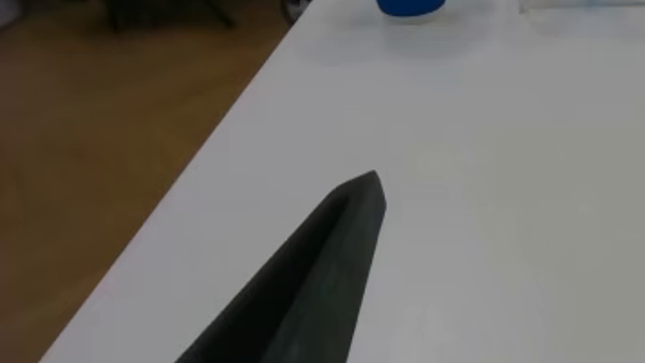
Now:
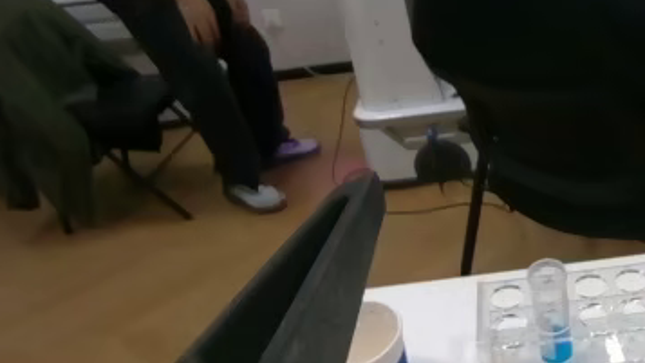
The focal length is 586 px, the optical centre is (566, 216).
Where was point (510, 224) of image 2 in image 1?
hidden
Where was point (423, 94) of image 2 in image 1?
out of view
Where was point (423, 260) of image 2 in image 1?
hidden
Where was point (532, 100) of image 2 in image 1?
out of view
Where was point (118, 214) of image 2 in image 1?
[164, 18]
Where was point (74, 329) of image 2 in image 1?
[125, 109]
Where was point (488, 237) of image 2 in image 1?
hidden
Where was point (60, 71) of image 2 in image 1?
out of view
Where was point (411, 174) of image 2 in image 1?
out of view
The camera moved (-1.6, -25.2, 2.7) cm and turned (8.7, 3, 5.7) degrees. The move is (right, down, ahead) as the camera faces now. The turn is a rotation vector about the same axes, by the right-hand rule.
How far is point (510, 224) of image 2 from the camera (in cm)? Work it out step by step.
Same point in image 1: hidden, so can't triangulate
Depth ~ 195.1 cm
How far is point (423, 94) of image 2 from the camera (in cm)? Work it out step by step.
Same point in image 1: out of view, so can't triangulate
Depth ~ 208.9 cm
